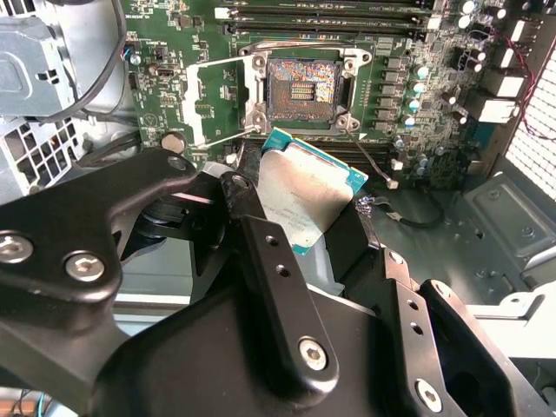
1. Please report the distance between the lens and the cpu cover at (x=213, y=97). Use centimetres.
Approximately 28.9 centimetres
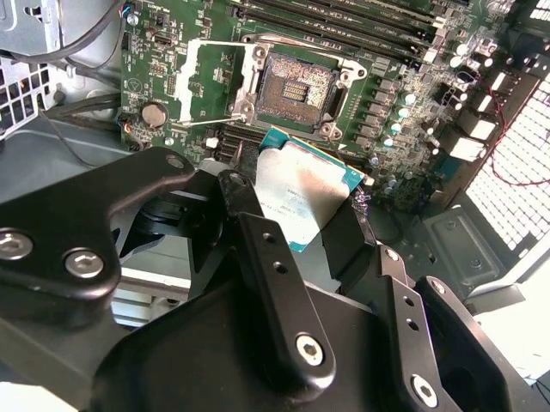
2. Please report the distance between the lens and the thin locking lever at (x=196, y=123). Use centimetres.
Approximately 30.1 centimetres
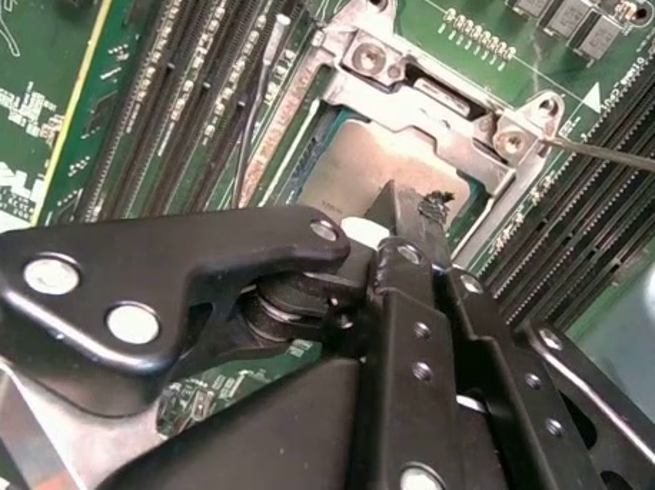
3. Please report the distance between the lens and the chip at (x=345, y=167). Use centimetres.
Approximately 15.9 centimetres
